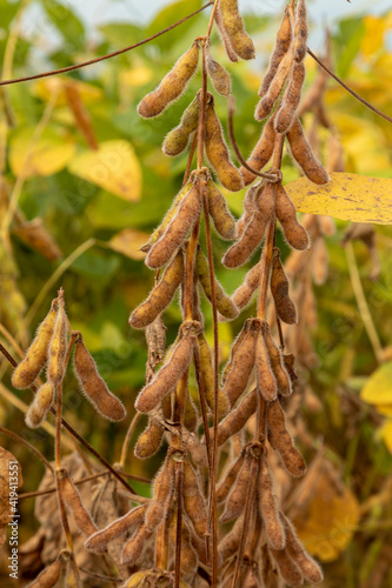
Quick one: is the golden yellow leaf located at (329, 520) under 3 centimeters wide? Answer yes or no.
no
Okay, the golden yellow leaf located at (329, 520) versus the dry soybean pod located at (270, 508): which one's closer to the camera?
The dry soybean pod, by the look of it.
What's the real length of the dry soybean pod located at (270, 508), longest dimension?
Somewhere around 4.2 centimeters.
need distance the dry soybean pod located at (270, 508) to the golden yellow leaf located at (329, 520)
That's roughly 30.9 centimeters.
